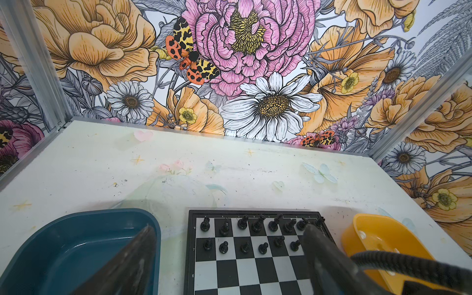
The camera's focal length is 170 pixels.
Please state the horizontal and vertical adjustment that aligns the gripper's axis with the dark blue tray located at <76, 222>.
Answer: 23.0 centimeters to the left, then 12.6 centimeters down
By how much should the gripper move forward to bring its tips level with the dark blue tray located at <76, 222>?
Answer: About 11.5 centimeters
